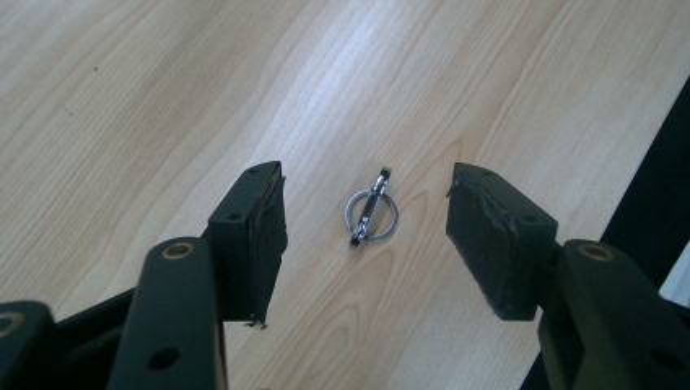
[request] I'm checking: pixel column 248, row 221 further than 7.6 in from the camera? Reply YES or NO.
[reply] NO.
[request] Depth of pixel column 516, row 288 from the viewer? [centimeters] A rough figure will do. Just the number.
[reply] 8
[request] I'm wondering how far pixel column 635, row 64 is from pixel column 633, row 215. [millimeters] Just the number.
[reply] 99
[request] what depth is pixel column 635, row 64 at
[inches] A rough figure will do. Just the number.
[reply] 9
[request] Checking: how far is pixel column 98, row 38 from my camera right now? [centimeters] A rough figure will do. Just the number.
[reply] 23
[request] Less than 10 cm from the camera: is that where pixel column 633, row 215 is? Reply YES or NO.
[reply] NO.
